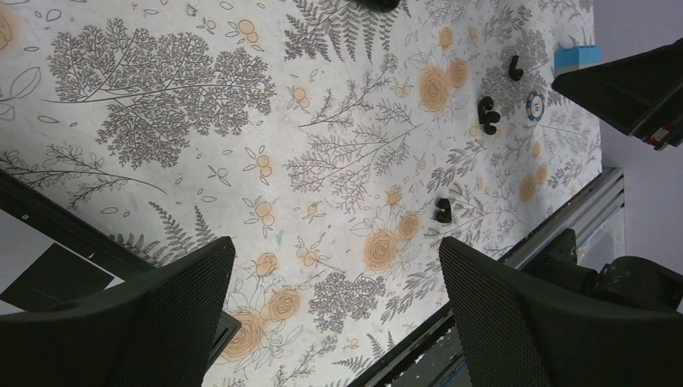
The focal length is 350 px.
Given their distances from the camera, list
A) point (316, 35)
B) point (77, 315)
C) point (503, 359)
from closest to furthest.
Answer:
point (77, 315) < point (503, 359) < point (316, 35)

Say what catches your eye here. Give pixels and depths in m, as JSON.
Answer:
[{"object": "blue-and-white chip", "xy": [535, 105], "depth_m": 0.456}, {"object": "blue block", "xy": [577, 56], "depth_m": 0.452}]

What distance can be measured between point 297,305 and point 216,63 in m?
0.199

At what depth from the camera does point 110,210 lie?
0.213 meters

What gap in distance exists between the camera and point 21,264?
0.581ft

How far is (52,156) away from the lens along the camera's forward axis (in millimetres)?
195

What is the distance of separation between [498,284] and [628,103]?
0.266m

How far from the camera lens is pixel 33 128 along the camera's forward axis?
0.189 meters

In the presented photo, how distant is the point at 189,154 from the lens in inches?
9.23

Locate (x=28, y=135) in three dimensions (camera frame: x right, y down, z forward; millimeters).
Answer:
(-173, -34, 188)

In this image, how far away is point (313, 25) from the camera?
0.898ft

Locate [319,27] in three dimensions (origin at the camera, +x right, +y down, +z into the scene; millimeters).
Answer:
(-19, -136, 276)

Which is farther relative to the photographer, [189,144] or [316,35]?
[316,35]

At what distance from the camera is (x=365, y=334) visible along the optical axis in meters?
0.339

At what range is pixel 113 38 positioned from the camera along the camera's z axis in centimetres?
20.4

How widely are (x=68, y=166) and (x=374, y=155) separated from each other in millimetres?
225

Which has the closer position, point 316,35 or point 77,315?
point 77,315

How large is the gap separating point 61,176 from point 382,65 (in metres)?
0.254
